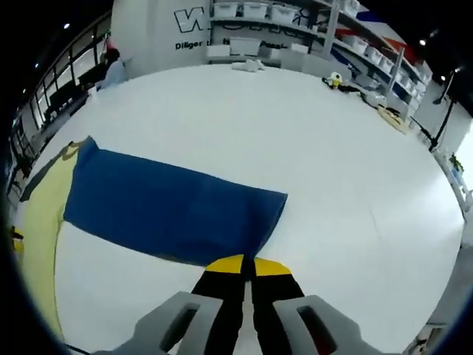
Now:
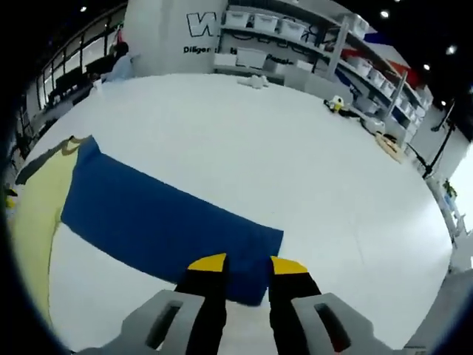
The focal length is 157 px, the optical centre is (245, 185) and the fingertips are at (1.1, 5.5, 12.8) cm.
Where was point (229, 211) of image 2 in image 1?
[234, 182]
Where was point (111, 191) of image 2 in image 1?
[112, 182]
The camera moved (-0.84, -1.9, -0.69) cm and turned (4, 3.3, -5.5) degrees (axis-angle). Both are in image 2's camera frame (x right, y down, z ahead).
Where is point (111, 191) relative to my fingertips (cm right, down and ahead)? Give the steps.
Same point in image 1: (112, 182)
Lens distortion: significant, but it mostly cancels in the depth
With the camera's turn undone = (112, 182) rotated by (-4, -3.3, 5.5) degrees = (96, 179)
Parallax in x = 96 − 111 = -15 px
Pixels from centre = 96 − 245 = -149 px
Depth = (focal length × move right − pixels from centre × move ahead) ÷ parallax = (157 × (-0.84) − (-149) × (-0.69)) ÷ (-15) = (-131.88 − 102.81) ÷ (-15) = -234.69 ÷ (-15) = 15.6 cm
Right of the camera ≈ -18.3 cm
Down from the camera ≈ 0.9 cm
Offset = (right, down, depth) − fingertips = (-18.3, 0.9, 15.6) − (1.1, 5.5, 12.8) = (-19.4, -4.6, 2.8) cm
Is that point where the fingertips would close? no
